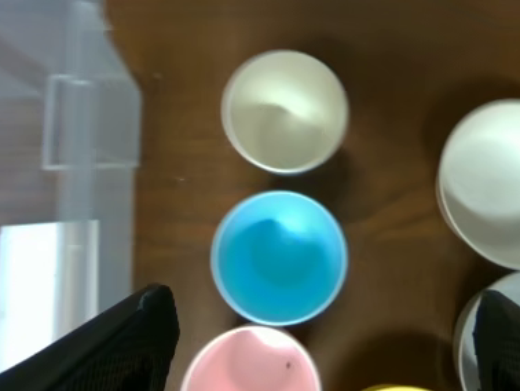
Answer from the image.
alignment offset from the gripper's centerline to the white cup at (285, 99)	Left by 2.7 cm, then down by 2.6 cm.
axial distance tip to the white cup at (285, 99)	24.9 cm.
